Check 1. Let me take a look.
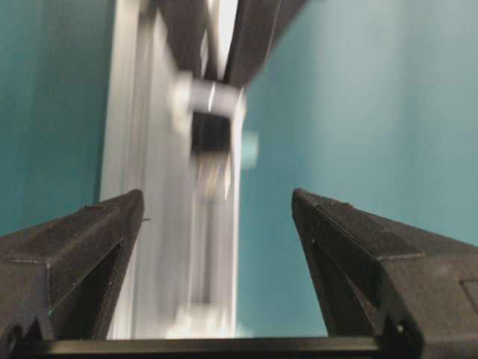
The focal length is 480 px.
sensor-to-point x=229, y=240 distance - 207 mm.
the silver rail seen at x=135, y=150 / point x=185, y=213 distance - 36 mm.
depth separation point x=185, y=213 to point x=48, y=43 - 37 mm.
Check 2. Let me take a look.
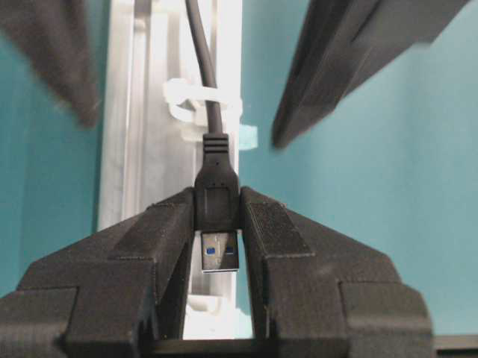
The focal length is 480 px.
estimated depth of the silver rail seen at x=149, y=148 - 211 mm.
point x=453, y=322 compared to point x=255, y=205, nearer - Point x=255, y=205.
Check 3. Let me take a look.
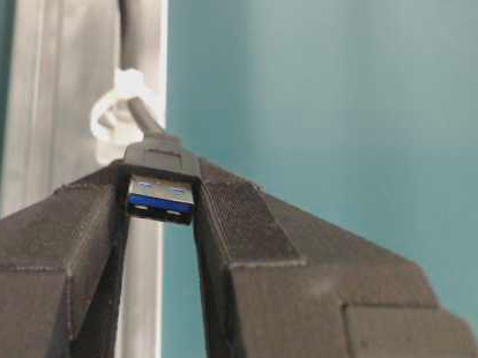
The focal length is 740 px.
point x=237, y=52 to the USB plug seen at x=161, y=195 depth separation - 172 mm.
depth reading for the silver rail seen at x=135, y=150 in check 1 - 211 mm.
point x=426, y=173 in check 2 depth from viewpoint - 236 mm.
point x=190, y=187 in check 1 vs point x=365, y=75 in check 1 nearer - Point x=190, y=187 in check 1.
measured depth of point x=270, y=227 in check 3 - 108 mm.
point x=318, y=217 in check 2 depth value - 232 mm.
